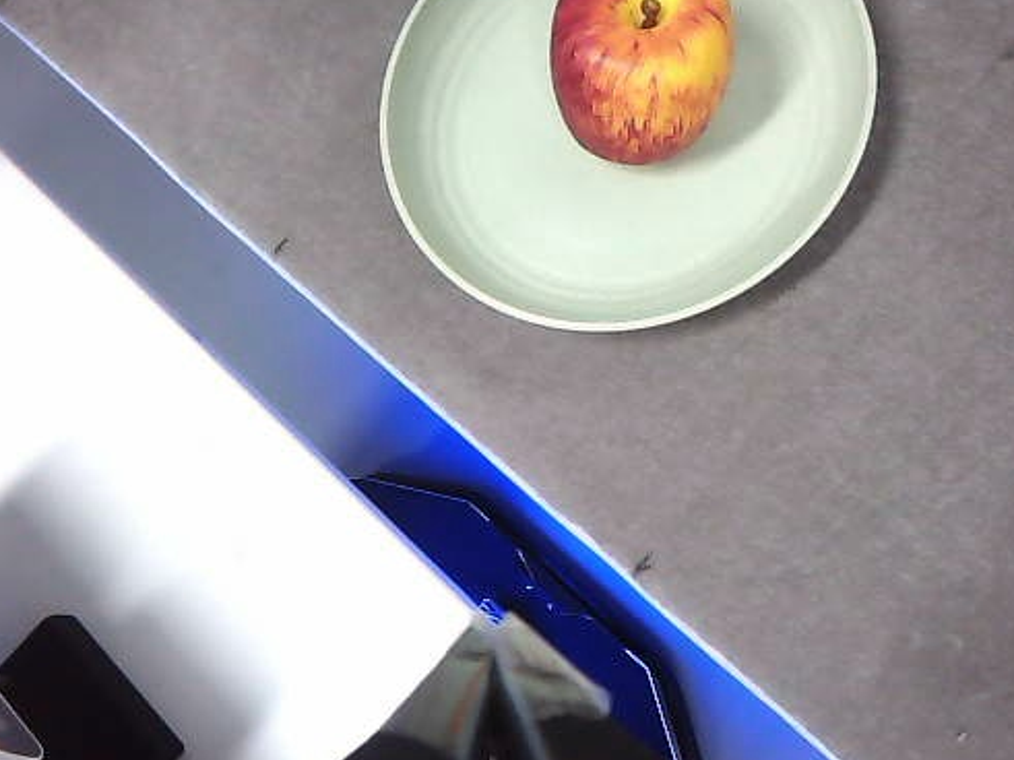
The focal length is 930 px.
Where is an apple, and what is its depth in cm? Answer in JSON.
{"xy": [639, 58], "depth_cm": 33.1}
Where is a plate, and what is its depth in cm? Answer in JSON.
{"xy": [521, 203], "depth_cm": 40.5}
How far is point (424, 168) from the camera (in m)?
0.413
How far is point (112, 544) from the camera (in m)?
0.416
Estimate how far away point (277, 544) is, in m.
0.400
